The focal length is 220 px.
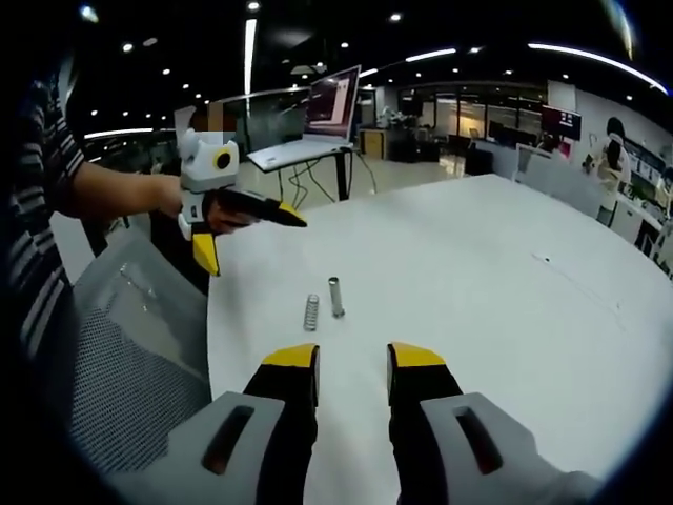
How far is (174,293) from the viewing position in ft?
0.813

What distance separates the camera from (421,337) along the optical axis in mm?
233

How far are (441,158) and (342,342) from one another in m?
5.171

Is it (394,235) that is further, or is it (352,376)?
(394,235)

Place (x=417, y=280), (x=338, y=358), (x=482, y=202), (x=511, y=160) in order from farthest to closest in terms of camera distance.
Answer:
(x=511, y=160)
(x=482, y=202)
(x=417, y=280)
(x=338, y=358)

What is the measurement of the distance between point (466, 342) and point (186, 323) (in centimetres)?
36.3

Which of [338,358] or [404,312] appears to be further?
[404,312]

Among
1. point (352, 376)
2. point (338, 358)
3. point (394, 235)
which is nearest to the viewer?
point (352, 376)

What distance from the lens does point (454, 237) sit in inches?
16.44

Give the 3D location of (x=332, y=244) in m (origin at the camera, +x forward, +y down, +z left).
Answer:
(0.426, -0.010, 0.023)

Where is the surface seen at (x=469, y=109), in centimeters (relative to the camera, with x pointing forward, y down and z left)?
(355.3, -300.9, -268.0)

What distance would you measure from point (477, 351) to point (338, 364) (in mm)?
159

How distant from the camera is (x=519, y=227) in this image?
43.5 cm

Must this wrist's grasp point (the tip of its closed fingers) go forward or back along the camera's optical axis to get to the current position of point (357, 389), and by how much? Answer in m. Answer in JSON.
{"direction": "forward", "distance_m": 0.061}

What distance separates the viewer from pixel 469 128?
12.232 ft

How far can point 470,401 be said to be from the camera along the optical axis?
0.159ft

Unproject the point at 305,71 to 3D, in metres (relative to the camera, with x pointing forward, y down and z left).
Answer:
(3.776, -4.023, 0.892)

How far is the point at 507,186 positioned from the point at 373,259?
31.42 inches

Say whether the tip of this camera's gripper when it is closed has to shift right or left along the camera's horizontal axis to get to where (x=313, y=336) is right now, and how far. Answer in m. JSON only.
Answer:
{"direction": "left", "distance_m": 0.041}

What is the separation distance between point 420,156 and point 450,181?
4334 mm

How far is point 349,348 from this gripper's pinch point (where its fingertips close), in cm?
11.5

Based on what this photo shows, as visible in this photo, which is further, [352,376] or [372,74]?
[372,74]

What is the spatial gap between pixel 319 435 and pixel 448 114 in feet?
17.974

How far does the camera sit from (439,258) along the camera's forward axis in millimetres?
362

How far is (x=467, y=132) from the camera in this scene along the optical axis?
379.4 cm

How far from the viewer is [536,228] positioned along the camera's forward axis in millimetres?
427

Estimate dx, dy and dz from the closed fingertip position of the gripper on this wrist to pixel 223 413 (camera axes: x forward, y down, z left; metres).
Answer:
(-0.079, -0.011, 0.041)
